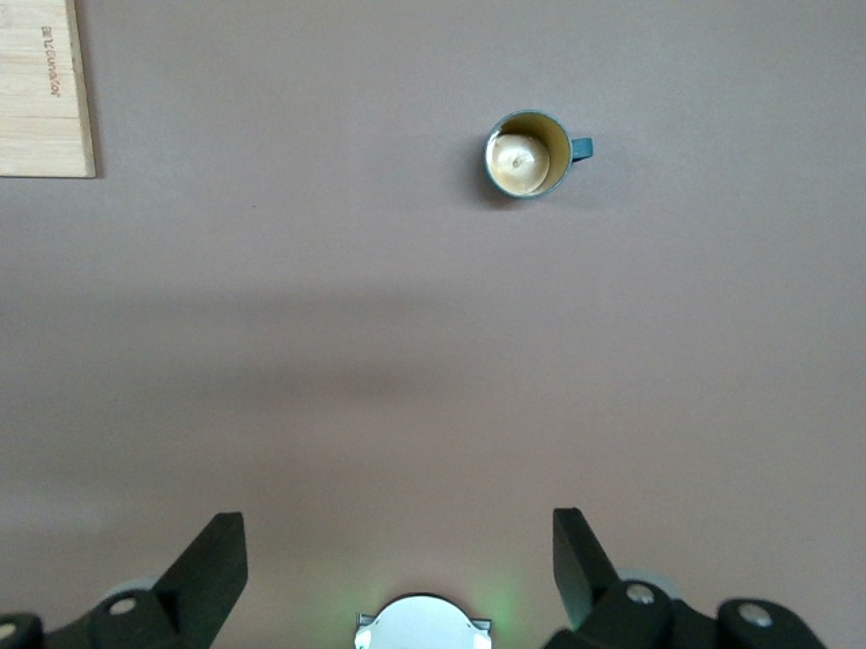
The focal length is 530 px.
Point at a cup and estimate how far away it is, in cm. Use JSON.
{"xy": [531, 152], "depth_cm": 57.9}
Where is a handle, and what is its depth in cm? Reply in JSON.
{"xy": [582, 148], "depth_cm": 53.2}
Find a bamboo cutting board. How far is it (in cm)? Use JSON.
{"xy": [43, 98], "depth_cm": 57.4}
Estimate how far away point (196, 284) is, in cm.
63.0
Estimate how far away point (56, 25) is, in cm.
55.8
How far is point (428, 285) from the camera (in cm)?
61.8
